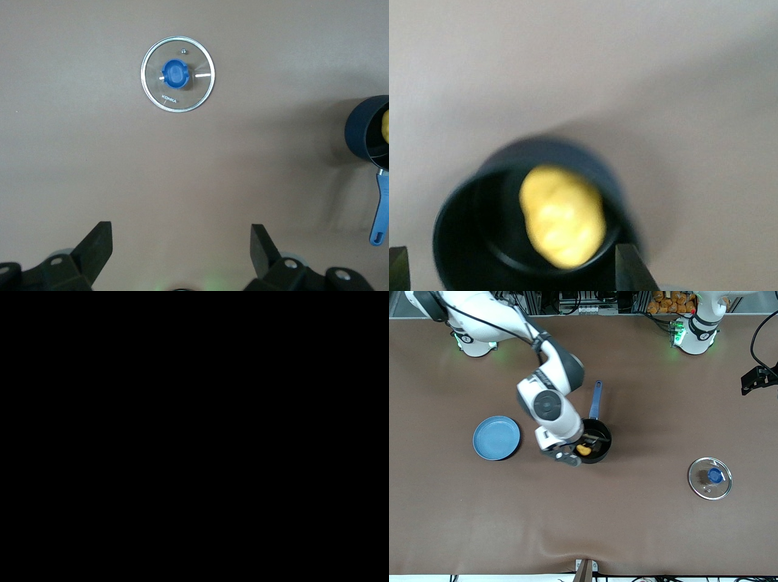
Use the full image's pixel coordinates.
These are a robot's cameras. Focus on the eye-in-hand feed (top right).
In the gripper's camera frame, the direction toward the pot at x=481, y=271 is down.
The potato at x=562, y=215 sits 0.291 m from the camera.
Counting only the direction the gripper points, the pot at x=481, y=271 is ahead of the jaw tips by 0.166 m.
